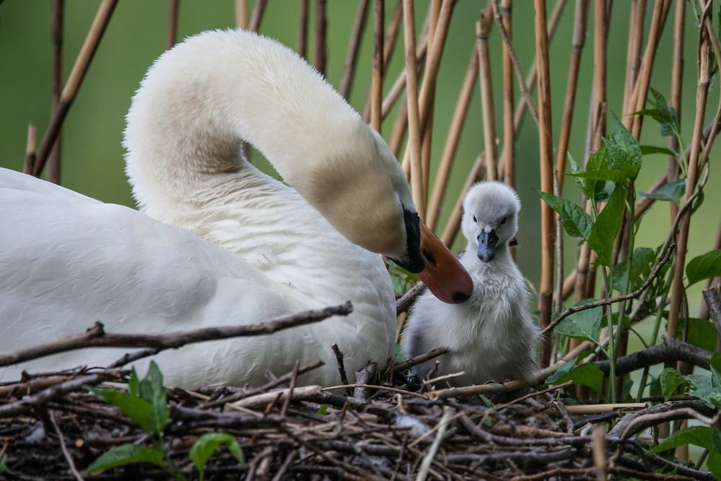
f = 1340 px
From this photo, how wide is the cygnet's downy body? 0.10m
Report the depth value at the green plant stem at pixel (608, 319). 1.16m
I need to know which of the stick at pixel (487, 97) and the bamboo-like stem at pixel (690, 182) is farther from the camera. The stick
